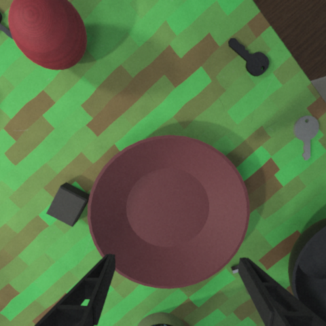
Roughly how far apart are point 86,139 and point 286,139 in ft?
0.69

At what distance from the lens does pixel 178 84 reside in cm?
20.6

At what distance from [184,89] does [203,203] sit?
0.400 ft

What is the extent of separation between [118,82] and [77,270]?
8.46 inches

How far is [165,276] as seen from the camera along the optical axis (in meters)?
0.22

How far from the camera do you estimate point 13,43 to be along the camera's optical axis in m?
0.19

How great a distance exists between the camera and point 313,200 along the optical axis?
233 millimetres

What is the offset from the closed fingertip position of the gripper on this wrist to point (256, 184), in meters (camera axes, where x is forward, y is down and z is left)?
(0.116, -0.031, -0.095)

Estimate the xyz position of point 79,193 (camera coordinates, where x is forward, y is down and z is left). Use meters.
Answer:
(0.209, 0.032, 0.086)

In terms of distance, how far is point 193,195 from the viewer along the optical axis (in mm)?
222

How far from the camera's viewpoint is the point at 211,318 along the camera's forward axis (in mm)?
254

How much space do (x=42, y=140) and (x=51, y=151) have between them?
1.5cm

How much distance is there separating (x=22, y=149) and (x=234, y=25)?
0.25 metres

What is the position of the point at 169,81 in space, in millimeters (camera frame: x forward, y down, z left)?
(205, -82, -7)

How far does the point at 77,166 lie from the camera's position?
21.6cm

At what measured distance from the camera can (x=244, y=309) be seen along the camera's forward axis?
25.3 centimetres

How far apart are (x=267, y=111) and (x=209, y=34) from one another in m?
0.10

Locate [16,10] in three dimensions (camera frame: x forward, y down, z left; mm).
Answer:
(141, -107, 102)

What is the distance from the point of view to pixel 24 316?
0.24 meters
